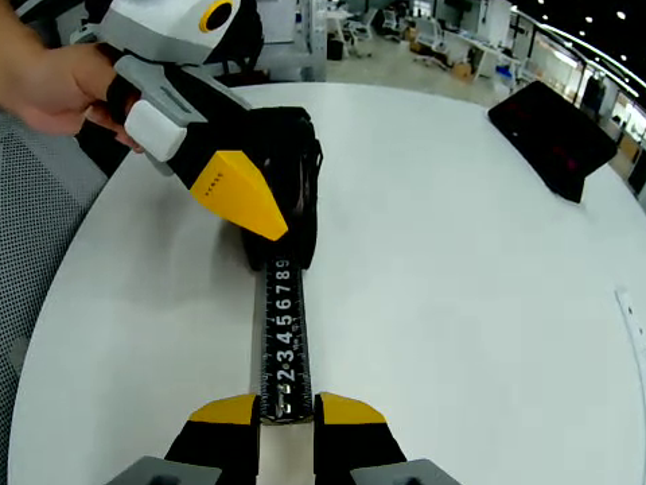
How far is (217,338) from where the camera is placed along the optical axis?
15.3 cm

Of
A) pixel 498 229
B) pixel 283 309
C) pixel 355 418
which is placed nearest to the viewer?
pixel 355 418

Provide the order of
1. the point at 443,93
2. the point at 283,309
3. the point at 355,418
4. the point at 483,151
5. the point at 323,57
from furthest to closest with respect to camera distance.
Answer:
1. the point at 443,93
2. the point at 323,57
3. the point at 483,151
4. the point at 283,309
5. the point at 355,418

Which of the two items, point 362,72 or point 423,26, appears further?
point 423,26

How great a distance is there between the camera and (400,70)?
3.012m

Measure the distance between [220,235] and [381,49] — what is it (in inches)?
188.20

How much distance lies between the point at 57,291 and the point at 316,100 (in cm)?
40.7

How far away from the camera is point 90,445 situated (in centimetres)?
9.2

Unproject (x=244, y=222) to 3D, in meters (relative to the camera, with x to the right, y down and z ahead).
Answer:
(-0.038, -0.010, 0.134)

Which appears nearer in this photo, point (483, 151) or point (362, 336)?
point (362, 336)

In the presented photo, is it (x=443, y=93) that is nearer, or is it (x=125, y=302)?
(x=125, y=302)

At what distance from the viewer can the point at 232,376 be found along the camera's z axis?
13.9 cm

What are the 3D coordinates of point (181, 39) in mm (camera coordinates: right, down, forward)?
(-79, -122, 121)

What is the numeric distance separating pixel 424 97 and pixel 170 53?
17.97 inches

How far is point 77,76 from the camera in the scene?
10.2cm

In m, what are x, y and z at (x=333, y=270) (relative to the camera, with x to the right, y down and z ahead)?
(0.007, 0.019, 0.193)

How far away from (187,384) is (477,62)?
193.53 inches

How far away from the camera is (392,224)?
0.226m

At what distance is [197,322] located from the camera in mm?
158

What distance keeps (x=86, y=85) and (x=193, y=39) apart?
0.073 meters

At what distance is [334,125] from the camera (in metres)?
0.335

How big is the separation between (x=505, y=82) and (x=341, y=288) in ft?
16.833

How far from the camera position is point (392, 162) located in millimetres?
286
